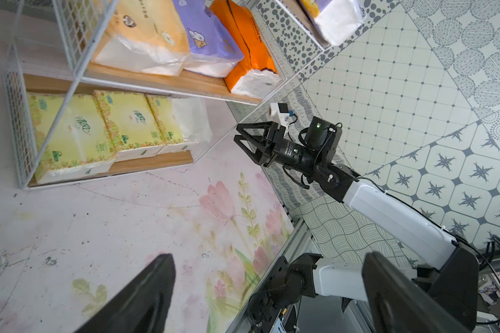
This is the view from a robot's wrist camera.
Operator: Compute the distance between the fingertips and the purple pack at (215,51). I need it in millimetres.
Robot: Around 289 mm to the purple pack at (215,51).
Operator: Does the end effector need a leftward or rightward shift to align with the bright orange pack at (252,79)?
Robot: Easy: left.
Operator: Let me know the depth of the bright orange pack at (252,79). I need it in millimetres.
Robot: Close to 363 mm.
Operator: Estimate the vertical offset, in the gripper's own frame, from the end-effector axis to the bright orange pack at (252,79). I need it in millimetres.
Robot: I'd say 10 mm up.
